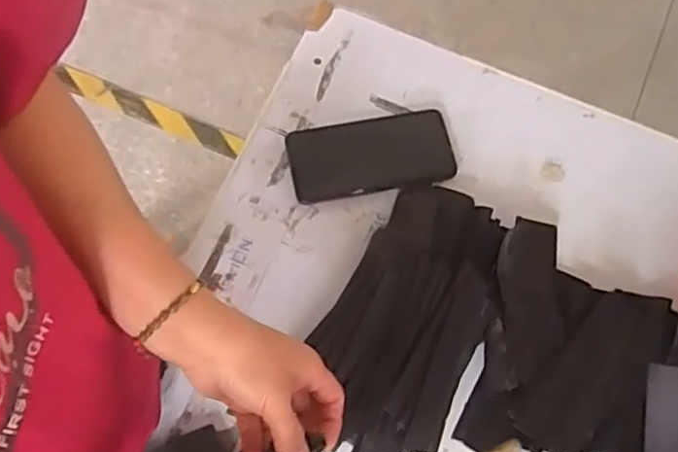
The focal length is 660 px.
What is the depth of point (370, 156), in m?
0.669
